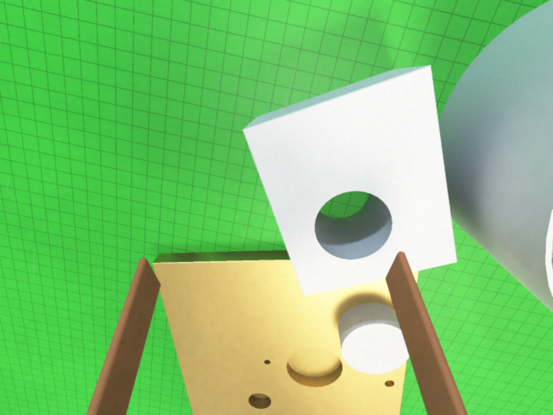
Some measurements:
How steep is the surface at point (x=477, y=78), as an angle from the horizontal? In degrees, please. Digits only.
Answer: 90
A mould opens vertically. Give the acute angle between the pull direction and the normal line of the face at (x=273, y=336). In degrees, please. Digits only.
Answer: 0
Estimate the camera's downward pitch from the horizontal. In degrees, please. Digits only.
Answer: 67
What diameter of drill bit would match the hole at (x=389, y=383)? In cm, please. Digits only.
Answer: 0.7
